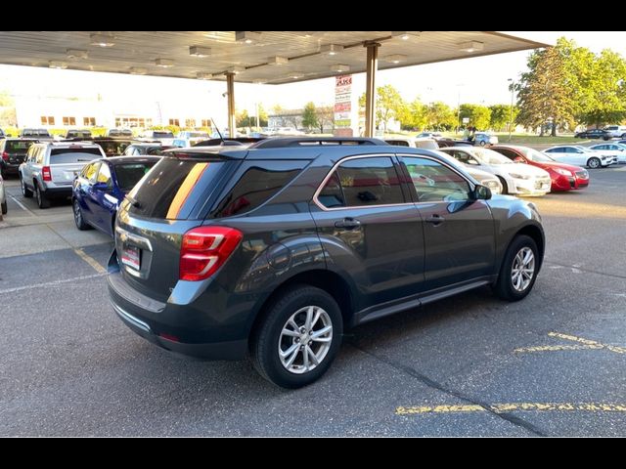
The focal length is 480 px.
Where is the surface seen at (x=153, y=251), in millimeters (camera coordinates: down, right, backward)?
(119, -1113, -3326)

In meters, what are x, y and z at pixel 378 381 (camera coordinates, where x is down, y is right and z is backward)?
(1.12, 0.49, -3.63)

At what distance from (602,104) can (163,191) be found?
77.9 meters

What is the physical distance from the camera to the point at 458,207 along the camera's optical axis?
454 cm

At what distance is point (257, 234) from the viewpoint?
10.5ft

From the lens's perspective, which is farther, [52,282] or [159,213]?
[52,282]

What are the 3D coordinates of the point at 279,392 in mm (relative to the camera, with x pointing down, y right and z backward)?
(1155, -247, -3496)

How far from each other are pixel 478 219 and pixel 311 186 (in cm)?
198

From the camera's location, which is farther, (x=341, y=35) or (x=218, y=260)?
(x=341, y=35)

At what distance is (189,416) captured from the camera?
3.17 meters

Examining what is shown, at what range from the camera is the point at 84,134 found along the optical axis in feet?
113

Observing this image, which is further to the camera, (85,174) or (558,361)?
(85,174)

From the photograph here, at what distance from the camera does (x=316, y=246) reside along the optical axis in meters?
3.44

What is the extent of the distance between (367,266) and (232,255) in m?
1.18

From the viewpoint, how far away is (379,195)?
13.1 ft

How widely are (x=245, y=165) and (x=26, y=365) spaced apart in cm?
248

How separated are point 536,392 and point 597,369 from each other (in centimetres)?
72

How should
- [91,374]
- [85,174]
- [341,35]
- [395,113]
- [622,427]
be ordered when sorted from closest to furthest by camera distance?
[622,427], [91,374], [85,174], [341,35], [395,113]

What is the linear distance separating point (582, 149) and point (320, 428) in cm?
2869

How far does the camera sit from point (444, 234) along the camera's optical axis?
4.37 meters

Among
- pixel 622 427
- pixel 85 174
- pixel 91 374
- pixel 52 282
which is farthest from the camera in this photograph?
pixel 85 174

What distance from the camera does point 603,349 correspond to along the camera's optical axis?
13.5 ft

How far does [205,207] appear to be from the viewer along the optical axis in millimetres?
3195
